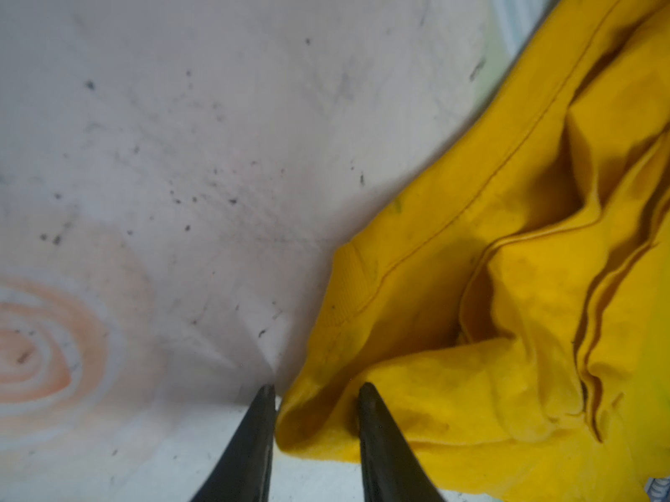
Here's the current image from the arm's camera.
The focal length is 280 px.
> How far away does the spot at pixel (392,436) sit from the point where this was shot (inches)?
2.8 inches
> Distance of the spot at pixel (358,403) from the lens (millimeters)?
94 millimeters
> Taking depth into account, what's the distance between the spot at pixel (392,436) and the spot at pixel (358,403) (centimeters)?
2.3 centimeters
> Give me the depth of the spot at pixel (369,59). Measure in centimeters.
7.7 centimeters
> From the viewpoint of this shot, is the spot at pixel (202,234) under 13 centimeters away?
Yes
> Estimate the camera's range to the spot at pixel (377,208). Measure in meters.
0.094 meters
